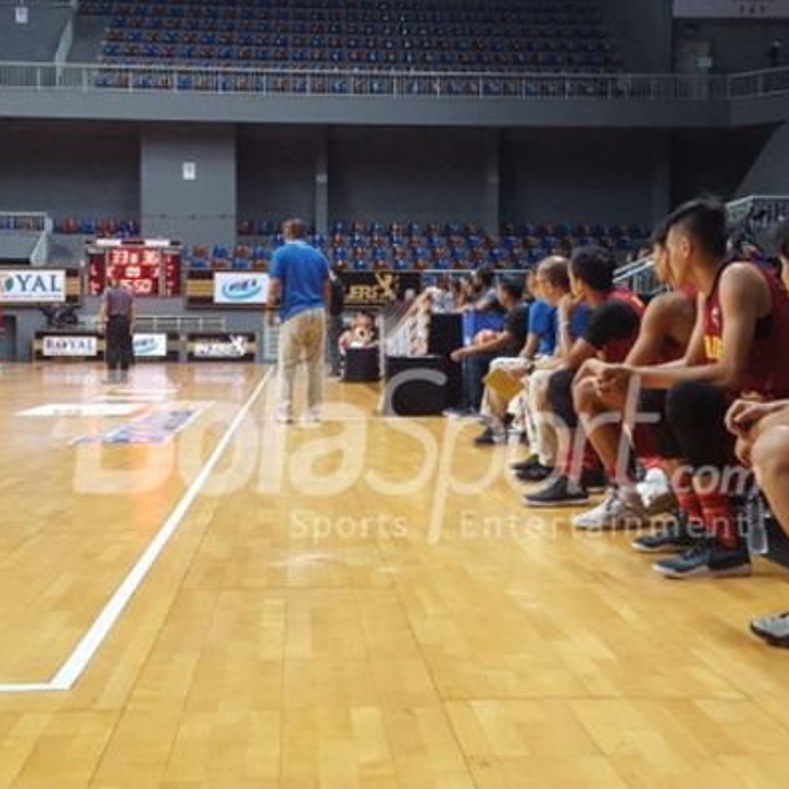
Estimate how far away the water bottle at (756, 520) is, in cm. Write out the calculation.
Opposite edges: (752, 486), (756, 555)
Physical size ≈ 25.1 cm
Size in the image = √((756 - 752)² + (555 - 486)²) = 69 px
Focal length ≈ 1140 px
Depth = focal length · physical size / size in the image = 1140 · 25.1 / 69 = 414.7 cm
